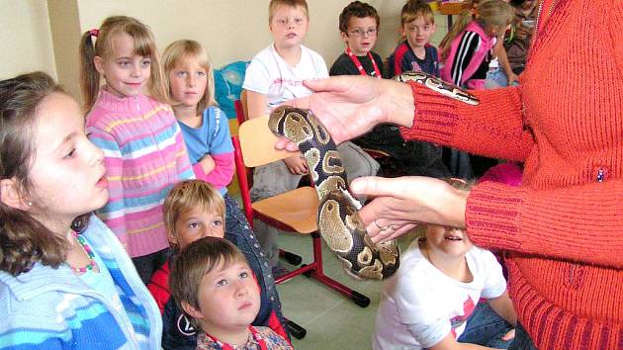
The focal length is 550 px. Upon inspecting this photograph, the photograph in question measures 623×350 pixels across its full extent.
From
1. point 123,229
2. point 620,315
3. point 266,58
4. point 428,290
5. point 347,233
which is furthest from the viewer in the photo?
point 266,58

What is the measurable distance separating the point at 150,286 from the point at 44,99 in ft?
3.88

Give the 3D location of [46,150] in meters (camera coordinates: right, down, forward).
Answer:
(-0.67, -0.06, 1.40)

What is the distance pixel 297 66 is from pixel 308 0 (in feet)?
8.21

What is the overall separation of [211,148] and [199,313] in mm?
1396

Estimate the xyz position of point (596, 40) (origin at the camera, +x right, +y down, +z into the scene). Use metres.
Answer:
(0.58, -0.27, 1.12)

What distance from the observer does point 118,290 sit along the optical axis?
1609 millimetres

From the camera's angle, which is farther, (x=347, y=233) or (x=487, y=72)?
(x=487, y=72)

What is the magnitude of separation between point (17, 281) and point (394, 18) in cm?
658

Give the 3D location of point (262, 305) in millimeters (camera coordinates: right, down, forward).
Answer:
(-210, 559, 2359)

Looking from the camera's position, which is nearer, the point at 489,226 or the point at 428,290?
the point at 489,226

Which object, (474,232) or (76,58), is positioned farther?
(76,58)

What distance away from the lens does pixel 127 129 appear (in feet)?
8.63

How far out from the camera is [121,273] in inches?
62.7

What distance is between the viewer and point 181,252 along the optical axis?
2.16m

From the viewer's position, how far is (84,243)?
1576 mm

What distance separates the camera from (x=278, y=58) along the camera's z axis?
3936mm

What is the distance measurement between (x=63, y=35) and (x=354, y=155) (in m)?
2.48

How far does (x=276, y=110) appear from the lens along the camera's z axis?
235 cm

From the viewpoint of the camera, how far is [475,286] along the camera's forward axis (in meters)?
2.33

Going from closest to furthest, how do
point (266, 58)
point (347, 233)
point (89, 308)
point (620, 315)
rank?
point (620, 315) → point (89, 308) → point (347, 233) → point (266, 58)

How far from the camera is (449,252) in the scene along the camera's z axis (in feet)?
7.30

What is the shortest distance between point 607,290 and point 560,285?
0.09m
